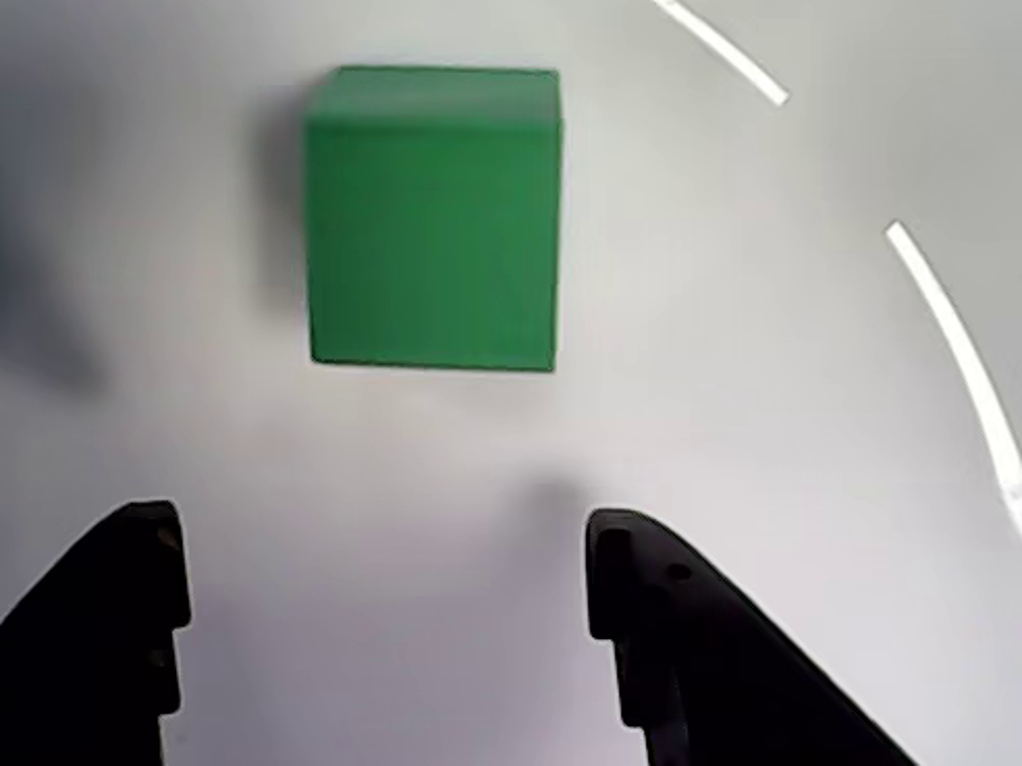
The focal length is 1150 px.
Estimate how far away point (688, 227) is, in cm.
10.5
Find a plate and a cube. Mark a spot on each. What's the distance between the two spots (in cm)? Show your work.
Plate: pixel (730, 403), depth ≈ 11.2 cm
Cube: pixel (433, 214), depth ≈ 8.7 cm
Gap across the image ≈ 3.4 cm
Depth gap = 11.2 - 8.7 = 2.5 cm
Total distance = sqrt(gap across the image^2 + depth gap^2) = sqrt(3.4^2 + 2.5^2) = 4.2 cm
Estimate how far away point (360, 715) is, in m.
0.128
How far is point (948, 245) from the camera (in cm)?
10.3
